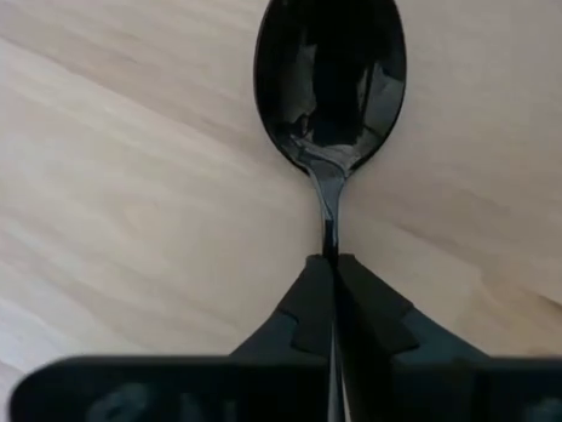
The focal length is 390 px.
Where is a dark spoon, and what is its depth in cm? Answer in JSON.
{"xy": [330, 66], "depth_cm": 10.3}
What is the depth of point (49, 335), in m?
0.127
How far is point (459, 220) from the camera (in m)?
0.111
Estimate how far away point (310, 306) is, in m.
0.073
